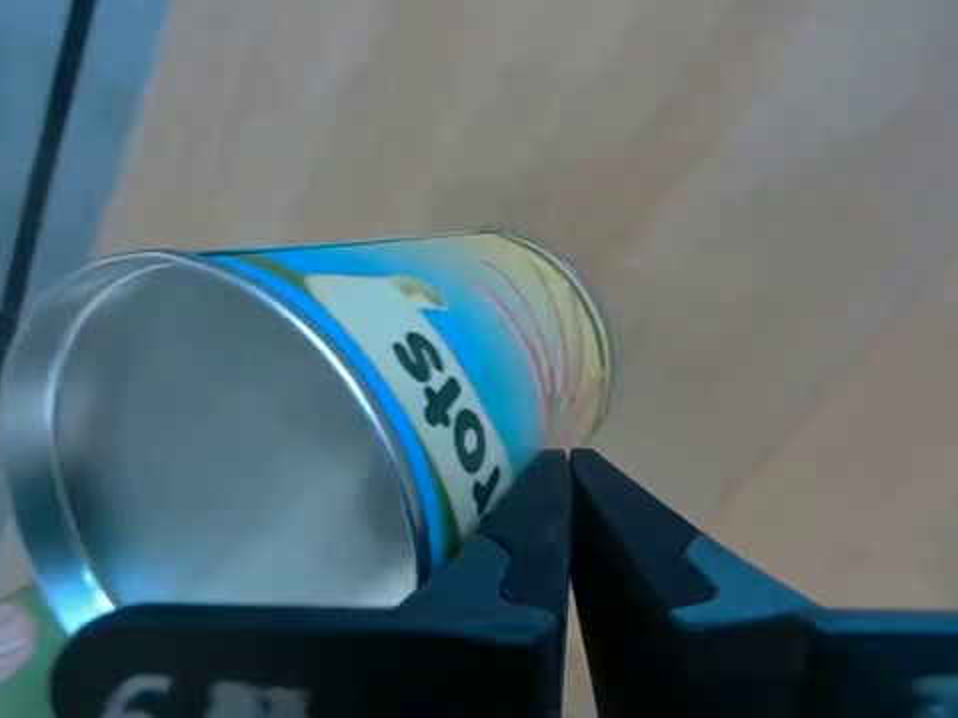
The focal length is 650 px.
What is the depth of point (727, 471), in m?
0.303
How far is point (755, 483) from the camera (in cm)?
30.0
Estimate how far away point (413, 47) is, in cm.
16.0
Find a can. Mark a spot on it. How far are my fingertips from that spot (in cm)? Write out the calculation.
Where the fingertips would meet: at (561, 478), depth ≈ 11.0 cm
Can: at (213, 475), depth ≈ 11.1 cm
Ahead = object depth − fingertip depth = 11.1 − 11.0 = 0.1 cm
Right of the fingertips ≈ -6.0 cm
Down from the fingertips ≈ 0.0 cm
Total distance = √(ahead² + right² + down²) = √(0.1² + (-6.0)² + 0.0²) = 6.0 cm
